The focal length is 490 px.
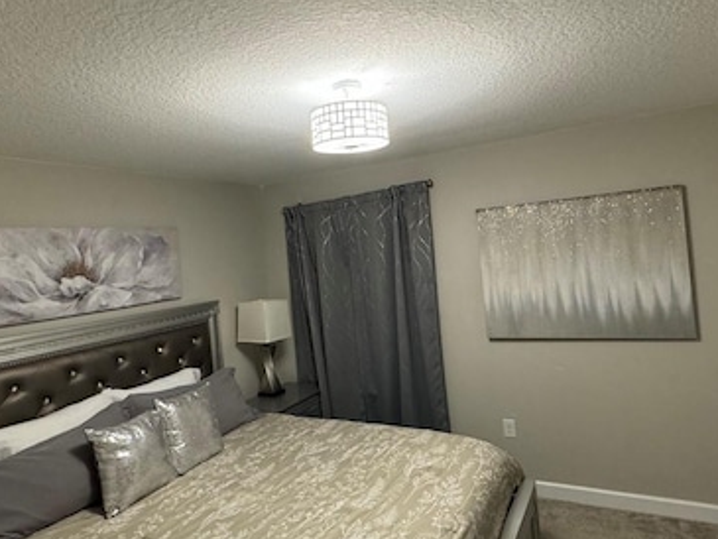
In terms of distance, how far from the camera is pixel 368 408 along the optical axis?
3690 millimetres

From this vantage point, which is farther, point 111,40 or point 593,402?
point 593,402

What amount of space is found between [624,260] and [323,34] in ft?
7.49

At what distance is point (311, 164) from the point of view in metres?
3.40

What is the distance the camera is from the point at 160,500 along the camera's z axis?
2.08m

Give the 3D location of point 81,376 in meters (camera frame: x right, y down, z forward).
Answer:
(-1.45, 0.55, 2.53)

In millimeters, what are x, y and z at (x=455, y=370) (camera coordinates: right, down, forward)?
(640, 676, 3436)

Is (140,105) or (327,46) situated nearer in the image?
(327,46)

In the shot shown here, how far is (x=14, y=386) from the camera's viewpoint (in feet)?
7.43

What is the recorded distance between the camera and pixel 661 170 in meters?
2.80

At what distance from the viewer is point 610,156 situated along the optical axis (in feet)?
9.50

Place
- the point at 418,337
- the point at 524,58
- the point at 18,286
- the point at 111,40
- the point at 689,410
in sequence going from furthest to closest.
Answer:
the point at 418,337 → the point at 689,410 → the point at 18,286 → the point at 524,58 → the point at 111,40

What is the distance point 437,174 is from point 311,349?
1.63 meters

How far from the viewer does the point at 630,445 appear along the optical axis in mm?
3007

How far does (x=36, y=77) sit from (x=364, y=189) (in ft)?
7.75

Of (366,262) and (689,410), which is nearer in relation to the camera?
(689,410)

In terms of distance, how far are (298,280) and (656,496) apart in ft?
8.67

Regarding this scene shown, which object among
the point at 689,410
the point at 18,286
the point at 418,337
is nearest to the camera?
the point at 18,286

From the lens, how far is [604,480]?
309 cm

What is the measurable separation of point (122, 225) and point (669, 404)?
3.34 m

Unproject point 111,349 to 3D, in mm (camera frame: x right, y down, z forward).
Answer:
(-1390, 436, 2709)

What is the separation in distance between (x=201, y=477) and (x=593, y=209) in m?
2.55

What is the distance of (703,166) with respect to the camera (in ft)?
8.93
